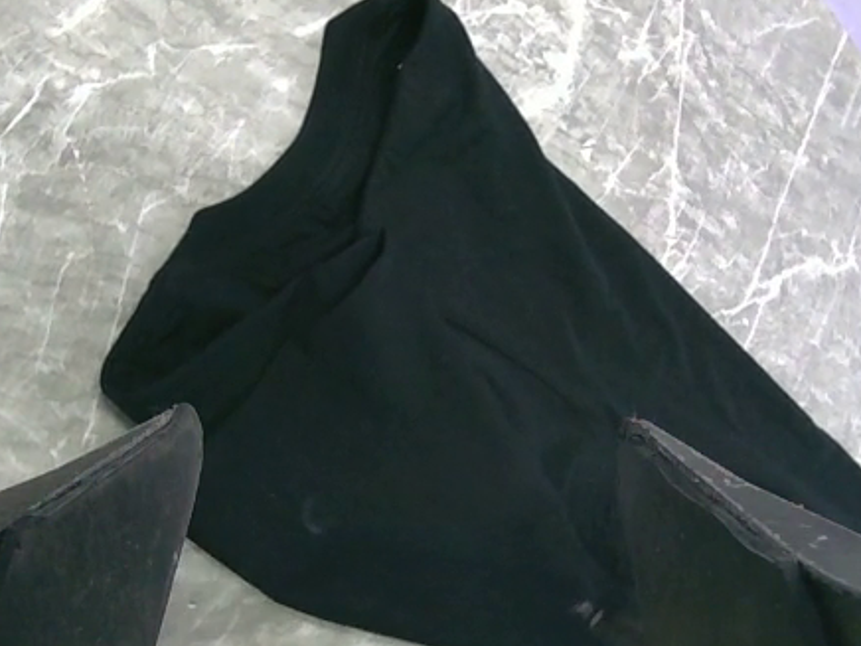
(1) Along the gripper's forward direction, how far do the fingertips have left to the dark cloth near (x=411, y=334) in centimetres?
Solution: Roughly 16 centimetres
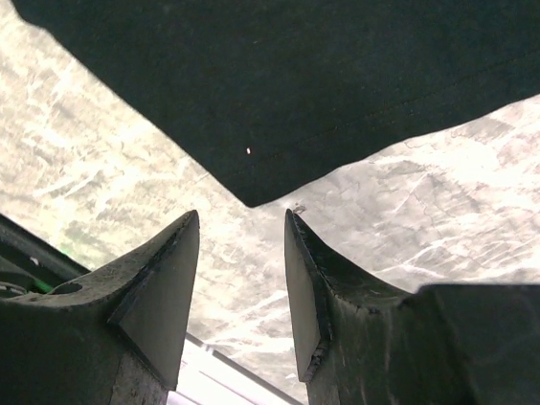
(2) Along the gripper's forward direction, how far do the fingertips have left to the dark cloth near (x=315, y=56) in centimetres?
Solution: Roughly 6 centimetres
